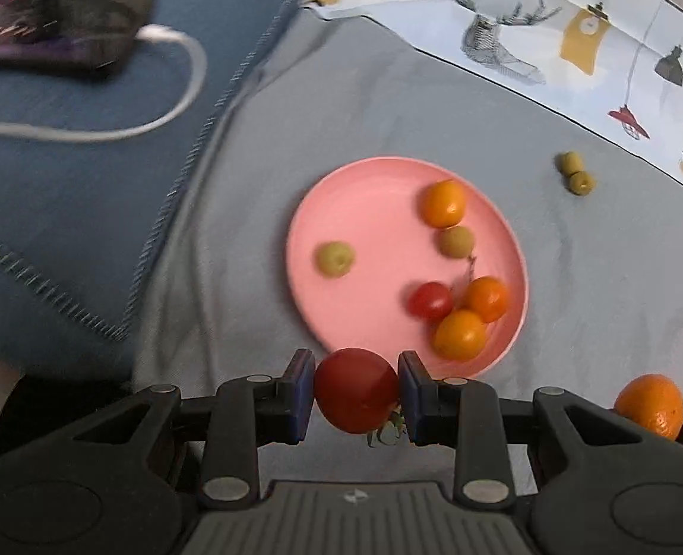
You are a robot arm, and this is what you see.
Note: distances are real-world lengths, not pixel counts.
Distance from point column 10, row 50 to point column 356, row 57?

I'd say 0.35 m.

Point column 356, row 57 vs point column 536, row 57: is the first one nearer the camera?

yep

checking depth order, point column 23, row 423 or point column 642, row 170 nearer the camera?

Point column 23, row 423, I think.

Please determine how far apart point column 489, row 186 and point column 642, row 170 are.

Straight line: 0.26 m.

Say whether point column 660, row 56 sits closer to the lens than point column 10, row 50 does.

nope

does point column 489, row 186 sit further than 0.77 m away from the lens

nope

